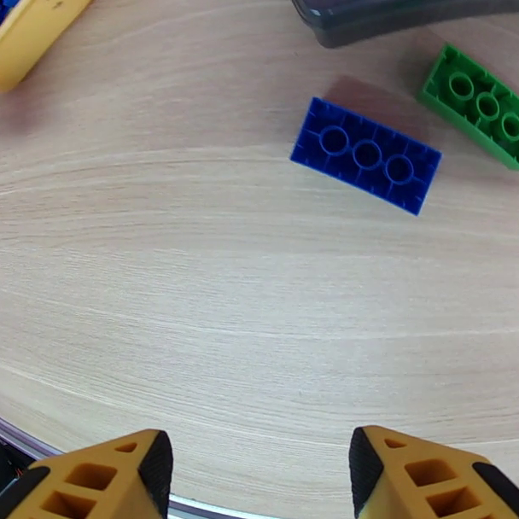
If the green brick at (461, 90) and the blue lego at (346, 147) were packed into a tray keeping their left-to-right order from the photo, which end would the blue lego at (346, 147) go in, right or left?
left
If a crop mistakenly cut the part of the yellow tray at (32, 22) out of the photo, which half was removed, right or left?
left
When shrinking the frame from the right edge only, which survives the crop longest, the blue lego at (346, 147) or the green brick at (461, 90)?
the blue lego
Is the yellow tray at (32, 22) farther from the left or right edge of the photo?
right
